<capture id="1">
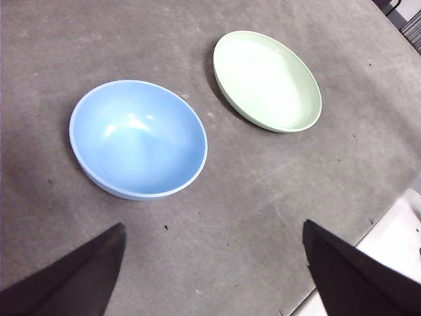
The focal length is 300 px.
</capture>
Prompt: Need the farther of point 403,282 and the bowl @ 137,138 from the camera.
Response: bowl @ 137,138

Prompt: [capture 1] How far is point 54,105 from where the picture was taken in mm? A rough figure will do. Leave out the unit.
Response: 335

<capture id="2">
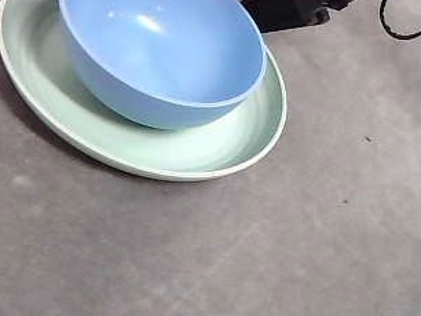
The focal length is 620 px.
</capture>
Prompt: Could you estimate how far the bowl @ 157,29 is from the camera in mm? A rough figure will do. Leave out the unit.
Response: 489

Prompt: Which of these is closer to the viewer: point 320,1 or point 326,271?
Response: point 326,271

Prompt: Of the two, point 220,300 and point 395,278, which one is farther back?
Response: point 395,278

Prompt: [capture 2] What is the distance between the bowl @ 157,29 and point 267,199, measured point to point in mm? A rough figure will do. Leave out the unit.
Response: 154

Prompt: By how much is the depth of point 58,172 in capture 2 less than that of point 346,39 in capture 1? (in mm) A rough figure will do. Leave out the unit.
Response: 324

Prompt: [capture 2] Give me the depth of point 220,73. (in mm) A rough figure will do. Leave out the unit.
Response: 471

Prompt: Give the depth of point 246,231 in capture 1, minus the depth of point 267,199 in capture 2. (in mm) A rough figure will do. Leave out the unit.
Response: -84

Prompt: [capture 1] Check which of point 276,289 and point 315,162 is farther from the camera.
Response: point 315,162

